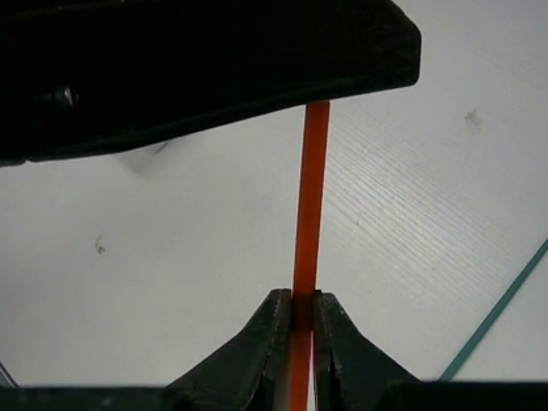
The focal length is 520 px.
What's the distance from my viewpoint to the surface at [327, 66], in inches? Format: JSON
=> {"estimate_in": 4.3}
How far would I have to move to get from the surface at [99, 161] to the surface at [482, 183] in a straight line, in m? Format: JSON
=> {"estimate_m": 0.364}
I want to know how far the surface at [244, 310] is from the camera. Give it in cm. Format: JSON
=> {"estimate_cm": 43.2}
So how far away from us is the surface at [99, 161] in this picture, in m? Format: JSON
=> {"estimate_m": 0.531}
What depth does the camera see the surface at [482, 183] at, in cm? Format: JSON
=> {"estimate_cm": 41.3}
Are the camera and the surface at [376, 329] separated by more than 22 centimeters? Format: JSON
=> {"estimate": true}
